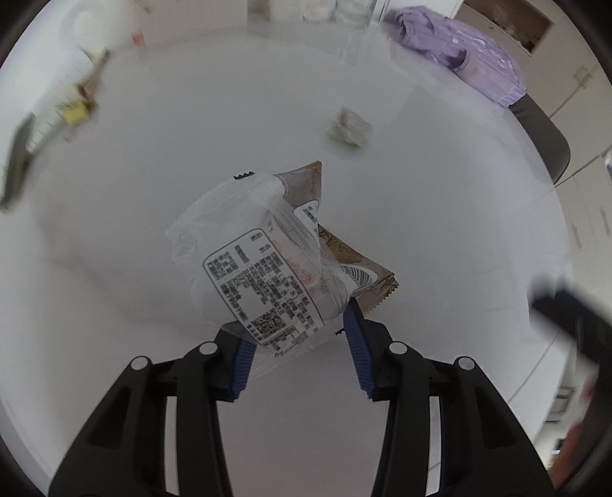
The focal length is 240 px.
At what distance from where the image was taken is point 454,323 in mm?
163

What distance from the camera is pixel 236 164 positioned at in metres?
0.18

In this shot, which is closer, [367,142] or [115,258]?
[115,258]

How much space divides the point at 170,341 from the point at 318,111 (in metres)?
0.24

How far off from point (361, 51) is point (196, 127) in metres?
0.29

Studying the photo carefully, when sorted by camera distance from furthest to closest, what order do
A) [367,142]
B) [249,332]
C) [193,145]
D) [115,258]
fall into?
[367,142]
[193,145]
[115,258]
[249,332]

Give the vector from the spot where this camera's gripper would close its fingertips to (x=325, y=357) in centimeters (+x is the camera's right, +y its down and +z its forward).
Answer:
(1.6, 3.8, 1.6)

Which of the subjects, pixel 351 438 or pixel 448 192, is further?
pixel 448 192

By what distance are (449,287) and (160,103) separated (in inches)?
13.86

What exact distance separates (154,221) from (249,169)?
0.09 metres

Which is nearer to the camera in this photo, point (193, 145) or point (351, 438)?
point (351, 438)

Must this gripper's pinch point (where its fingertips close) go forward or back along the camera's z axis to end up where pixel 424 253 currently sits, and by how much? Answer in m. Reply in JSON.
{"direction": "forward", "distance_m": 0.047}

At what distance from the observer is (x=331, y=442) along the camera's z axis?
5.03 inches

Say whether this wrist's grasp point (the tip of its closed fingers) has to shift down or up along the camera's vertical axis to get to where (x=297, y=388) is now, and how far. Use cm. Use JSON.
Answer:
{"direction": "down", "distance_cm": 5.9}

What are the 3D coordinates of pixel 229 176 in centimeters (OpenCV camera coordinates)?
(-5.7, -5.8, 17.5)

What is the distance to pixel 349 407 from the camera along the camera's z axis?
0.14 metres

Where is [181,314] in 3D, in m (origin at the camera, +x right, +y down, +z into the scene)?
(-0.082, 0.045, 0.143)

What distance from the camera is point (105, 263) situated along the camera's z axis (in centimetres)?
14.3

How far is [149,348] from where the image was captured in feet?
0.43

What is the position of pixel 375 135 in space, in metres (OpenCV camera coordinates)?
(0.074, -0.113, 0.208)

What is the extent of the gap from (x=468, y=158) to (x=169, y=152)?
1.095 ft

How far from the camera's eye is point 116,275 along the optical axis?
14.2 centimetres

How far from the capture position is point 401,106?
0.23 meters

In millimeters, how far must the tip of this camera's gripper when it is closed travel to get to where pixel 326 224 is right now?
71

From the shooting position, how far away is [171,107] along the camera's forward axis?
193 millimetres

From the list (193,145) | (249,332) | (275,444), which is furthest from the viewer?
(193,145)

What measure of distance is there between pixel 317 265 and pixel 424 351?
0.13 m
